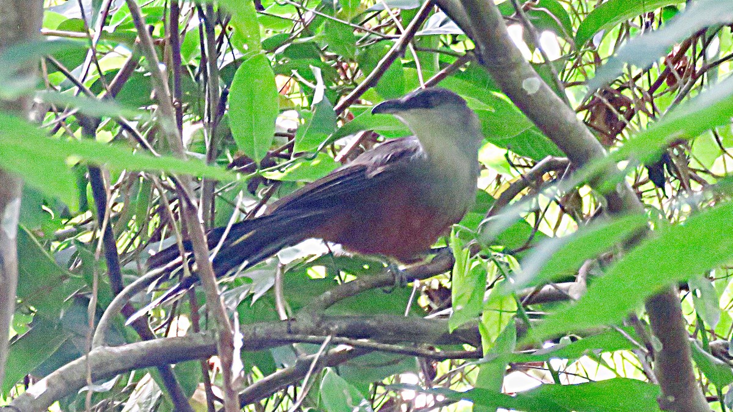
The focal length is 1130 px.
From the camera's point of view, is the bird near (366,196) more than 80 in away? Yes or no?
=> no
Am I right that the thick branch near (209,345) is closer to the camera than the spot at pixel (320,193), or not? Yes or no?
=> yes
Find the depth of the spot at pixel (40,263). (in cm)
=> Roughly 100.3 cm from the viewpoint.
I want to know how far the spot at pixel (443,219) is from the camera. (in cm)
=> About 123.4 cm.
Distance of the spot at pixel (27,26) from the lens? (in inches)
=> About 25.5 in from the camera.
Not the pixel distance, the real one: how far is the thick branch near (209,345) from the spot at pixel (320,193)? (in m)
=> It's about 0.330 m.
